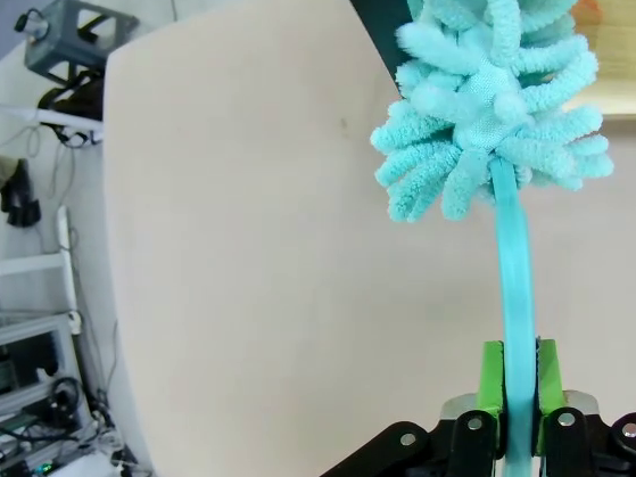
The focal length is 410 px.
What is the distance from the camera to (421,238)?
0.36m

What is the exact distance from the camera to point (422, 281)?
36.0 centimetres

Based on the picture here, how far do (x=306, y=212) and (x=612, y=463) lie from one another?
0.30m

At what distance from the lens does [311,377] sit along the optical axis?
0.36m

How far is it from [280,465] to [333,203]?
254mm

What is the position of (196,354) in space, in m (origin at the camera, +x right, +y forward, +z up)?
(-0.112, 0.353, -0.104)

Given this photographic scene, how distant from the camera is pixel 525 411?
0.348 feet

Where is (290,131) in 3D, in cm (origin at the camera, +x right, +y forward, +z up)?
(-2.5, 35.4, 9.4)

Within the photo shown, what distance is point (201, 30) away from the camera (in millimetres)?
353

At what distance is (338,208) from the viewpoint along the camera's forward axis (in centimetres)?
35.6

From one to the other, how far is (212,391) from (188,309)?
79 millimetres

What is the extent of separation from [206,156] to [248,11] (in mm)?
147

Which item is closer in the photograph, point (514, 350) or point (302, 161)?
point (514, 350)

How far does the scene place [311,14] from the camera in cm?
35.1

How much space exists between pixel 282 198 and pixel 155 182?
117mm

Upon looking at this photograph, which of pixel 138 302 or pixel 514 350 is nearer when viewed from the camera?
pixel 514 350

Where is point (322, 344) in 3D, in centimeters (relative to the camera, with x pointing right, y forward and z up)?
(0.4, 35.6, -9.4)

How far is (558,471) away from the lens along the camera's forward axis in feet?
0.24

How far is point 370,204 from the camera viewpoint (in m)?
0.36

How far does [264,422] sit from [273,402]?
2.3 cm
